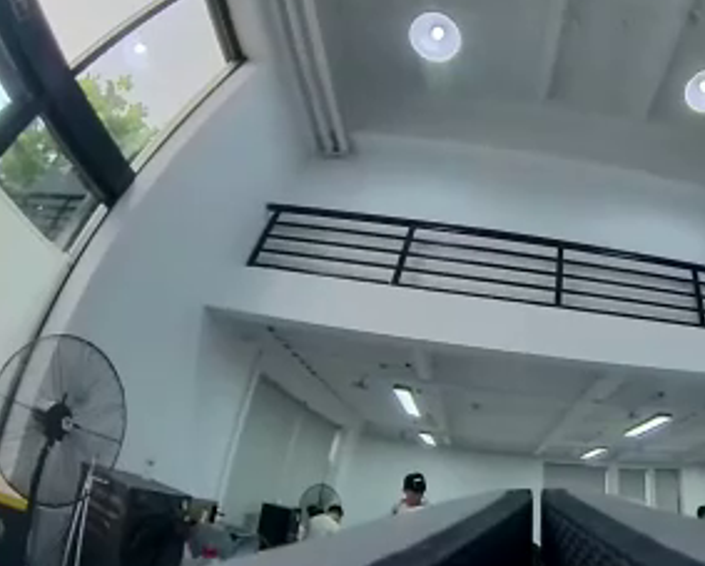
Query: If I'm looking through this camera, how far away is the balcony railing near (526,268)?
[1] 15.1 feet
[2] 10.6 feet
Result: 2
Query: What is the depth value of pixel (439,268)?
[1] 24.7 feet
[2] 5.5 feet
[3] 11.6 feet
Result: 3
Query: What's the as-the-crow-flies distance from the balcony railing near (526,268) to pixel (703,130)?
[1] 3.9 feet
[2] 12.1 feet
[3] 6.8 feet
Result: 2
